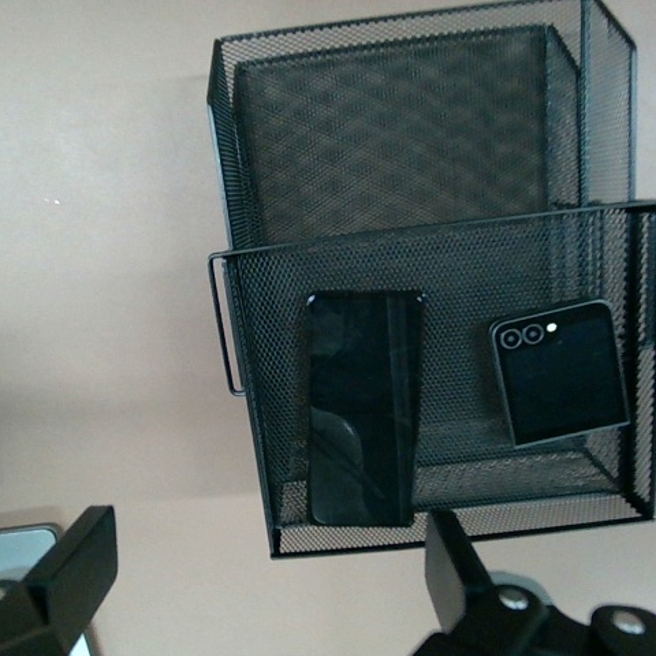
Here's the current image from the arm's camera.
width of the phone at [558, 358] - 0.072 m
